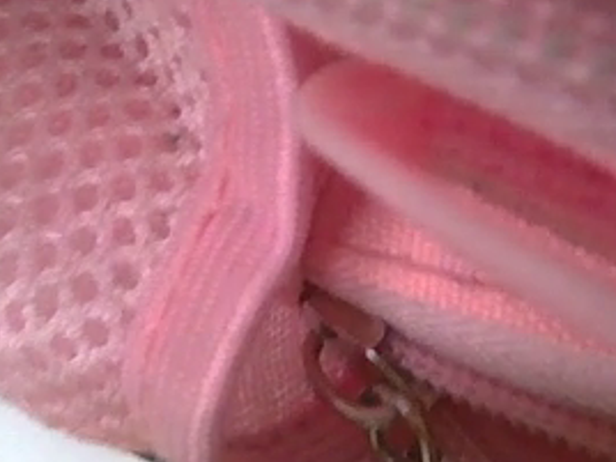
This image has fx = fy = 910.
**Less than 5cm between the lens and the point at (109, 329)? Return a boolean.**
False

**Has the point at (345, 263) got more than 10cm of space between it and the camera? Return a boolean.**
False

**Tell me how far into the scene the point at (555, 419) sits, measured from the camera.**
Roughly 6cm.

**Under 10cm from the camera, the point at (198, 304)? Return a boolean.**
True

